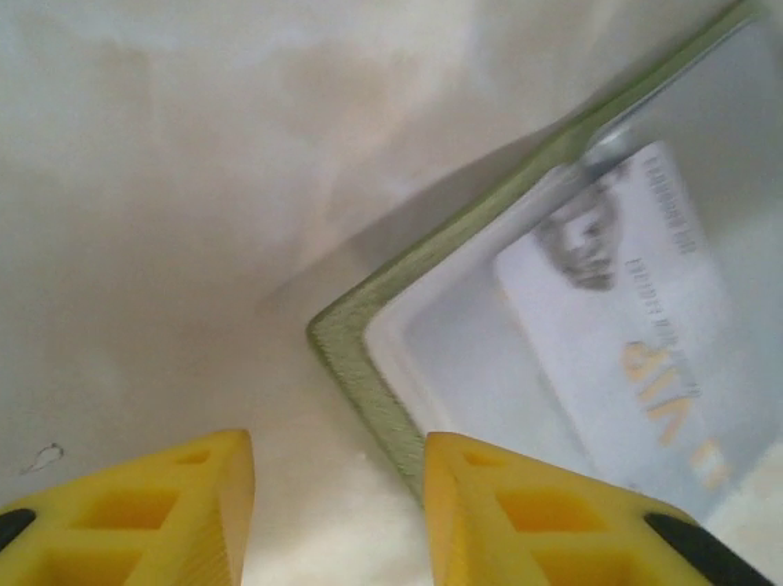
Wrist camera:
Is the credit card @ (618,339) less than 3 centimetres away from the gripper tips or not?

No.

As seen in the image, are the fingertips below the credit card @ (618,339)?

Yes.

